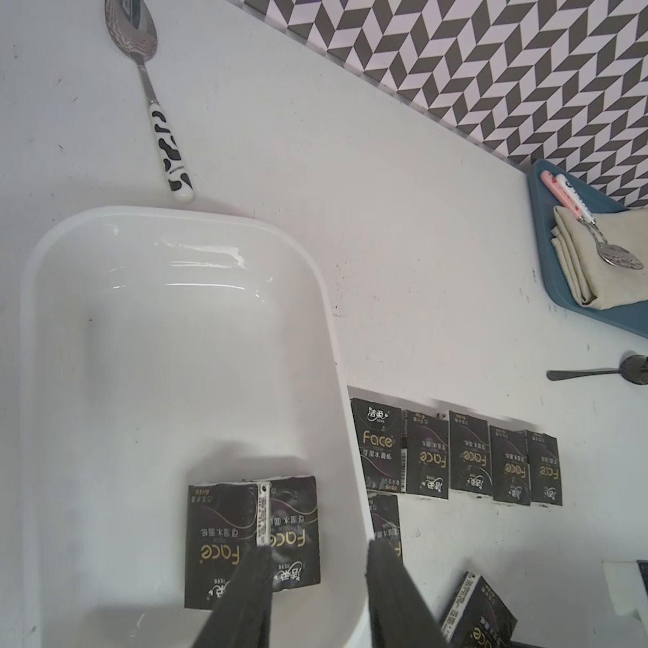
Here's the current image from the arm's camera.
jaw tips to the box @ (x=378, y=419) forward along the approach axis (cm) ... 17.1
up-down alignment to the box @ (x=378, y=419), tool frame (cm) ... down by 10.1
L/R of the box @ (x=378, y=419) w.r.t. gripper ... right
